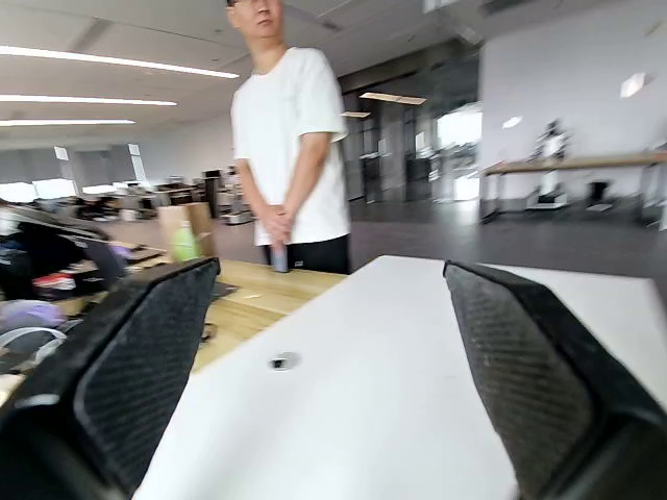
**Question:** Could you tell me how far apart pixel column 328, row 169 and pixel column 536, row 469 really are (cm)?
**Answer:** It's about 111.6 cm.

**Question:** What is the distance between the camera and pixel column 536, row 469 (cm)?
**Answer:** Somewhere near 6.1 cm.

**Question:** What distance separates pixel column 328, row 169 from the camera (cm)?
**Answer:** 111.7 cm, roughly.

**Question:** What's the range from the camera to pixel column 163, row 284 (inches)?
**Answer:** The depth is 2.8 in.

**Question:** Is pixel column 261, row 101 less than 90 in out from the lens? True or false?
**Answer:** true

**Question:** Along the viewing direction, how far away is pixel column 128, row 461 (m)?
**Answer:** The camera is 0.061 m from pixel column 128, row 461.

